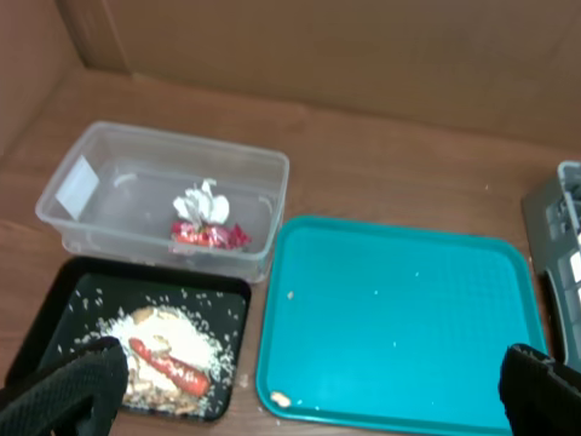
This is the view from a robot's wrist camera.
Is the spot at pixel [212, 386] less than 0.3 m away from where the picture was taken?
No.
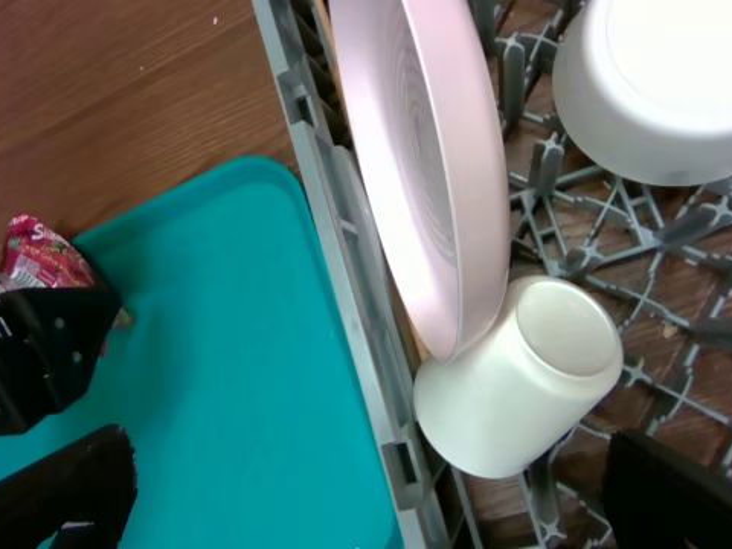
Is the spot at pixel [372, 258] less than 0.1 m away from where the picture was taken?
No.
